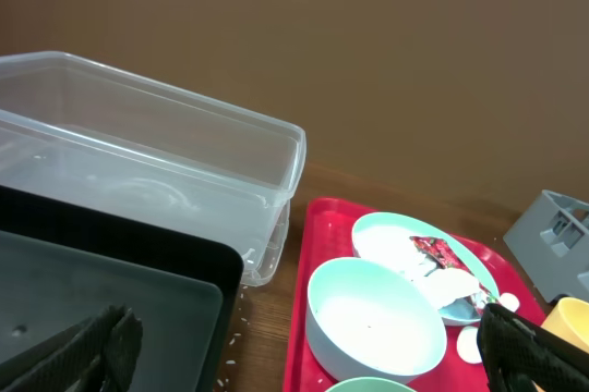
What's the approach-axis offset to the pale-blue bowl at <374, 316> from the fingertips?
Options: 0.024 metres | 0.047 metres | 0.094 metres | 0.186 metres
0.186 metres
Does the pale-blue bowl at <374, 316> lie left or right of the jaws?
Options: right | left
right
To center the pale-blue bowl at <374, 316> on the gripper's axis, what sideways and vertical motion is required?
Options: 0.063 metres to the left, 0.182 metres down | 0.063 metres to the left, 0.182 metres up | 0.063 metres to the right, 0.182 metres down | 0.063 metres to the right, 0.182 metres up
0.063 metres to the right, 0.182 metres down
